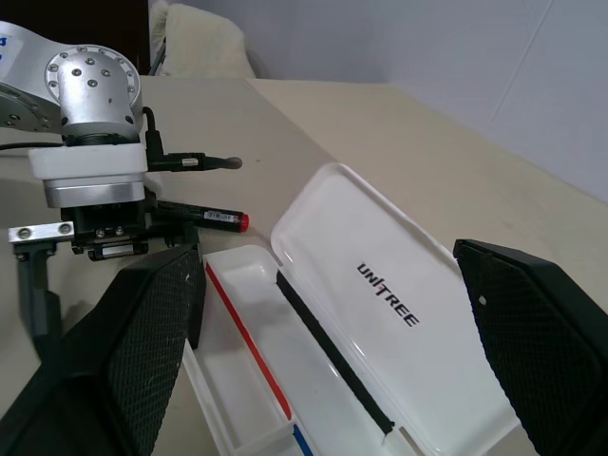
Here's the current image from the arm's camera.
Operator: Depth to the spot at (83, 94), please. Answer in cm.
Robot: 23.3 centimeters
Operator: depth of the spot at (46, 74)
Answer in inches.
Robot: 9.2 inches
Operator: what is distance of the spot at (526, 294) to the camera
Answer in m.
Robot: 0.071 meters
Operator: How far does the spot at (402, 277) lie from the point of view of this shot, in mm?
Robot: 245 millimeters
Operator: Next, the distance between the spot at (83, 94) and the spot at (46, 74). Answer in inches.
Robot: 1.1 inches
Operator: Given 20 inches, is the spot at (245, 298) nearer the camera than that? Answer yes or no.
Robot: yes
